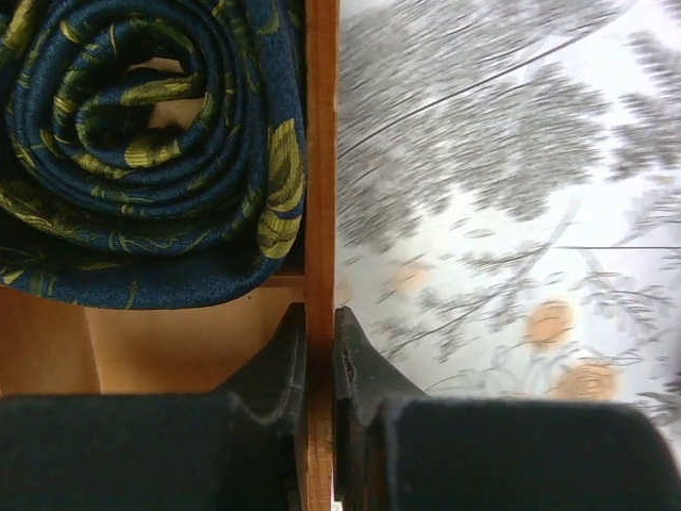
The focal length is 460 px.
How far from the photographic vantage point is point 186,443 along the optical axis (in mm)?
31

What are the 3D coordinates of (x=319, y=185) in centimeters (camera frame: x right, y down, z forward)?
(-0.5, -1.6, 10.3)

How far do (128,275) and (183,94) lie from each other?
45 millimetres

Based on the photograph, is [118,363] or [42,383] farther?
[118,363]

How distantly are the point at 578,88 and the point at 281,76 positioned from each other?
13.4 centimetres

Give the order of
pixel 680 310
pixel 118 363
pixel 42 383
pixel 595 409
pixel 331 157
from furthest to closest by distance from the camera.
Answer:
1. pixel 680 310
2. pixel 118 363
3. pixel 42 383
4. pixel 331 157
5. pixel 595 409

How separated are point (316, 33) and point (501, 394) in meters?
0.17

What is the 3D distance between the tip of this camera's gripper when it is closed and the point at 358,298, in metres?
0.04

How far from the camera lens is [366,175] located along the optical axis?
0.18 metres

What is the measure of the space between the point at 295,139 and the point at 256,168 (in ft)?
0.04

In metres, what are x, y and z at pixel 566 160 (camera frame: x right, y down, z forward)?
(0.088, -0.037, 0.182)

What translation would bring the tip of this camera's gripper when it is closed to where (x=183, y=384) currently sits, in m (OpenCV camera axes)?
(-0.058, 0.033, 0.036)

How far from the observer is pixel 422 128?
6.90 inches

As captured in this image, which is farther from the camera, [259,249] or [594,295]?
[594,295]

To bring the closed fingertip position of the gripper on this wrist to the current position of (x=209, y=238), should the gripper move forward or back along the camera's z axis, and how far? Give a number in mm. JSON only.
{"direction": "back", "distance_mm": 40}

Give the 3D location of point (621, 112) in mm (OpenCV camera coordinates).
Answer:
(107, -55, 179)

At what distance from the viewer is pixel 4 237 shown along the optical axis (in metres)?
0.11

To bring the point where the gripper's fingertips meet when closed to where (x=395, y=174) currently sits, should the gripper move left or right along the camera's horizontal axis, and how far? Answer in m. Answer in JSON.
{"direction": "right", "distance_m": 0.027}

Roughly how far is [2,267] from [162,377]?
0.303 ft

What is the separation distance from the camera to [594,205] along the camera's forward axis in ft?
0.62

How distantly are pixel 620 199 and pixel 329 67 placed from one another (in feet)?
0.49

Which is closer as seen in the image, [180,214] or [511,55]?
[180,214]

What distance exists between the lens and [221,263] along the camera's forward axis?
0.361 ft

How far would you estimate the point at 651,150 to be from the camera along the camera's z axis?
0.18 m

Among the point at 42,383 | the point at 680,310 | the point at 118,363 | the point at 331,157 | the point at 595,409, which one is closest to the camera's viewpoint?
the point at 595,409

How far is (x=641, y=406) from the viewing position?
0.21 metres

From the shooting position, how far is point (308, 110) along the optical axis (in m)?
0.10
